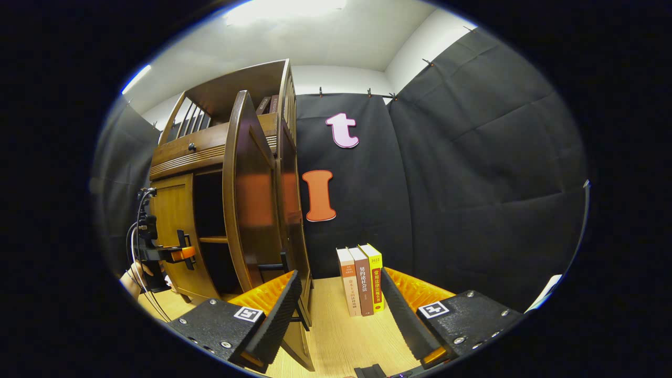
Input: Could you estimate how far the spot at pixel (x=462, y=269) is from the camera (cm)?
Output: It's 58 cm away.
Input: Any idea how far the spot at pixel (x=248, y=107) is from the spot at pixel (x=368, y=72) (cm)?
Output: They're about 267 cm apart.
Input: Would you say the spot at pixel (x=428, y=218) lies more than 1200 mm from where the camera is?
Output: Nope
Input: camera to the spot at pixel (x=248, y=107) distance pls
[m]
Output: Depth: 0.14 m.
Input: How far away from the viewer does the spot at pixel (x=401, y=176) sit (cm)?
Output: The camera is 103 cm from the spot at pixel (x=401, y=176).
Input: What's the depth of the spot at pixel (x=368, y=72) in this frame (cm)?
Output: Its depth is about 188 cm.
